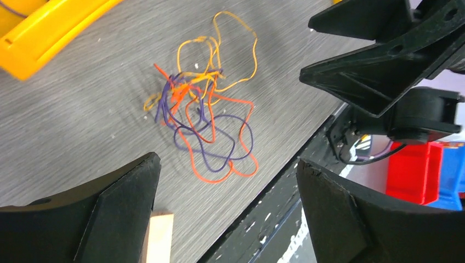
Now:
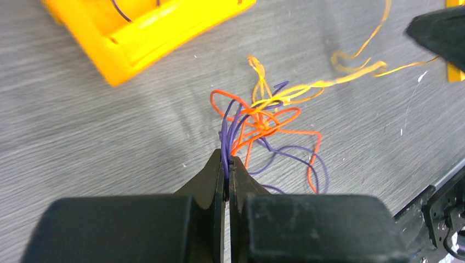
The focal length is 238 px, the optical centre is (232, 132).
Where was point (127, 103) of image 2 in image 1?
[43, 92]
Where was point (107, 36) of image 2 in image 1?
[2, 38]
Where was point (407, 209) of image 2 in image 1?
[314, 137]
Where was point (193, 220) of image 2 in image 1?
on the gripper
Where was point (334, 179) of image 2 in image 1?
[249, 124]
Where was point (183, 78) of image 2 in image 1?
[93, 61]
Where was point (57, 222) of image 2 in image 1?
on the gripper
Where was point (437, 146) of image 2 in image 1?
hidden
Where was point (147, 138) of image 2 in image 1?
[72, 119]
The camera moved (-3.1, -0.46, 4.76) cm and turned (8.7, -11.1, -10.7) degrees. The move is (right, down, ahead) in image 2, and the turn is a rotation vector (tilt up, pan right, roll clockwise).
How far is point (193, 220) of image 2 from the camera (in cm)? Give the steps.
Same point in image 1: it moves with the camera, so can't triangulate
Depth ~ 4.2 cm
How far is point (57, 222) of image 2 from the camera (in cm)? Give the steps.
Same point in image 1: it moves with the camera, so can't triangulate
Depth ~ 3.2 cm
